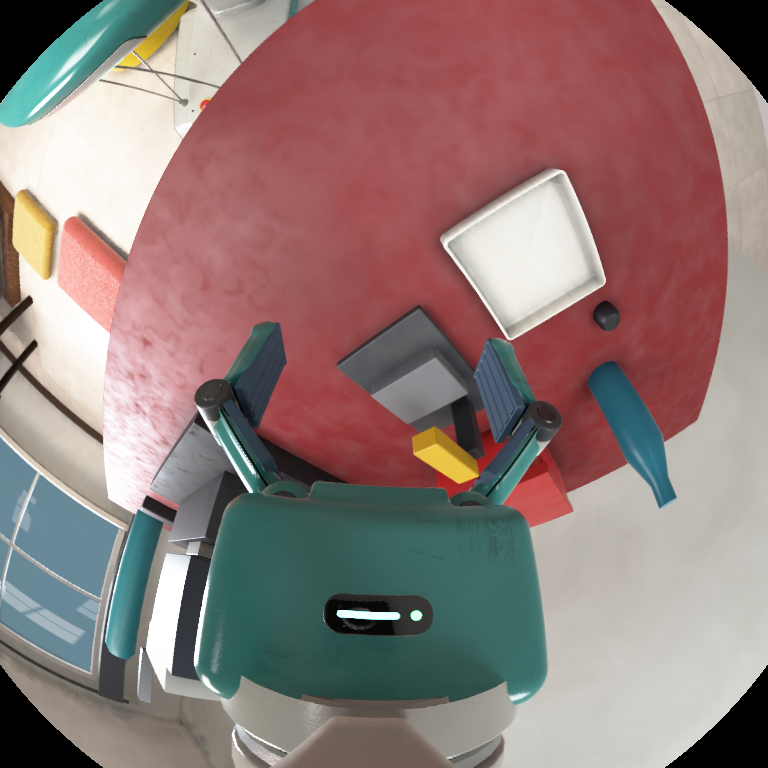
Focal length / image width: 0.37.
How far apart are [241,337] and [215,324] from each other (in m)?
0.04

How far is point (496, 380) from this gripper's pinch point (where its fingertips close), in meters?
0.06

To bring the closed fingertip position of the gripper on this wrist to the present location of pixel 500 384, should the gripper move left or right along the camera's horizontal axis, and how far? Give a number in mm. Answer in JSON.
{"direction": "right", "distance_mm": 48}

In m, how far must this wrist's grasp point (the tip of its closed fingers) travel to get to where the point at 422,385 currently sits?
0.18

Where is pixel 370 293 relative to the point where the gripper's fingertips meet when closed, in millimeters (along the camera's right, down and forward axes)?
(-13, -71, 136)

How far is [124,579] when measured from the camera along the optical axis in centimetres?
78.0

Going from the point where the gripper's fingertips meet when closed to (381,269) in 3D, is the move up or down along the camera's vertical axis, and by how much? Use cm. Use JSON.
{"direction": "up", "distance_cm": 8.9}

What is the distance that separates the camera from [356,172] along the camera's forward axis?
0.19 m

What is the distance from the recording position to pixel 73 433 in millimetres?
1820

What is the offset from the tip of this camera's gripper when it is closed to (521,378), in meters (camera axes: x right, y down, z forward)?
(0.057, 0.015, -0.027)

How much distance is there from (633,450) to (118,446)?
1.09 metres

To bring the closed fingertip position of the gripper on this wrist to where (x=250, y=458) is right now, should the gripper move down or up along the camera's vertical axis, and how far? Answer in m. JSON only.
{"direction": "down", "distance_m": 0.039}

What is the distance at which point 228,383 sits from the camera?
94 mm

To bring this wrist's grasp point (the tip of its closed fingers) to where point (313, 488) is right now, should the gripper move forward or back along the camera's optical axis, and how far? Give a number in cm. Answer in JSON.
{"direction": "back", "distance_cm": 7.4}

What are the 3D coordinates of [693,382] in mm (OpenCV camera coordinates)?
(634, -3, 339)

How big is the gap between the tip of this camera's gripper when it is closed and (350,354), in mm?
188

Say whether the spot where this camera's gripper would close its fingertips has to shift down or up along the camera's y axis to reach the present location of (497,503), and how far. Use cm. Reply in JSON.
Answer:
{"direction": "down", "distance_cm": 5.4}

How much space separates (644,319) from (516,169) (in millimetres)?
269

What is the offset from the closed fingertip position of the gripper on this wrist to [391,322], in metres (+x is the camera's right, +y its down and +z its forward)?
(0.008, -0.047, 0.159)

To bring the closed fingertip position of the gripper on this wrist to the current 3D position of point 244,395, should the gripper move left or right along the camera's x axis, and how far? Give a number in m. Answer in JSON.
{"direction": "left", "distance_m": 0.050}
